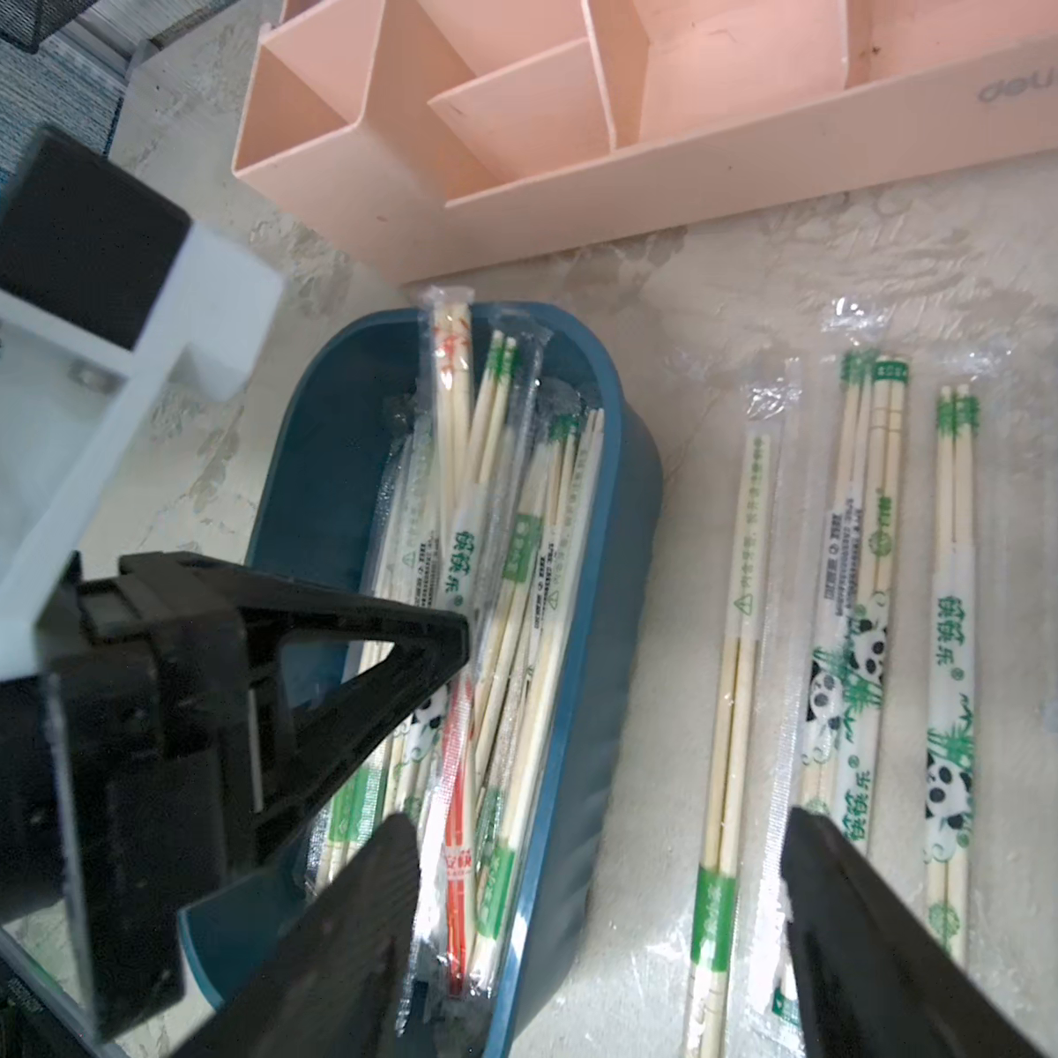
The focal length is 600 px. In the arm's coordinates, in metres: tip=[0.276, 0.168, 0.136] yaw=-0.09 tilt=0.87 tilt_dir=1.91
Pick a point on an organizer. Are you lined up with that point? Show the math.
Organizer: pixel (465, 134)
Going straight down, the gripper lands at: (765, 794)
Error right in the image ≈ -0.098 m
Error up in the image ≈ 0.247 m
Image right, in the arm's axes = (cos(yaw), sin(yaw)) = (cos(-0.09), sin(-0.09)) = (0.996, -0.090)
Image up, in the arm's axes = (-sin(yaw), cos(yaw)) = (0.090, 0.996)
Move = error right × image right + error up × image up = -0.098 × (0.996, -0.090) + 0.247 × (0.090, 0.996) = (-0.075, 0.255) m
Goal = tip + move = (0.276, 0.168) + (-0.075, 0.255) = (0.201, 0.423) m
Length of the move = √((-0.075)² + 0.255²) = 0.266 m
Lined up (within 0.02 m)? 0.266 ≥ 0.02, so no
